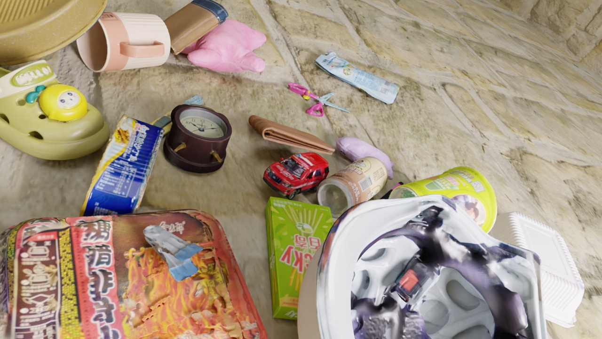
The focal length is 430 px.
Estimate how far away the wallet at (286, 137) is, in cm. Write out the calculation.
Edge pixels: (248, 122), (334, 151)
Real span ≈ 13.8 cm
Apparent span = √((334 - 248)² + (151 - 122)²) = 91 px
Depth = focal length · real span / apparent span = 430 · 13.8 / 91 = 65.2 cm
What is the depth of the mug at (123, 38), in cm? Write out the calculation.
Edge pixels: (76, 44), (170, 36)
Real span ≈ 13.7 cm
Apparent span = √((170 - 76)² + (44 - 36)²) = 94 px
Depth = focal length · real span / apparent span = 430 · 13.7 / 94 = 62.7 cm
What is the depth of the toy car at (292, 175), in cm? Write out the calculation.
Edge pixels: (269, 185), (327, 162)
Real span ≈ 8.7 cm
Apparent span = √((327 - 269)² + (185 - 162)²) = 62 px
Depth = focal length · real span / apparent span = 430 · 8.7 / 62 = 60.3 cm
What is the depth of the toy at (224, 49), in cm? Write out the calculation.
Edge pixels: (187, 58), (263, 60)
Real span ≈ 13.6 cm
Apparent span = √((263 - 187)² + (60 - 58)²) = 76 px
Depth = focal length · real span / apparent span = 430 · 13.6 / 76 = 76.9 cm
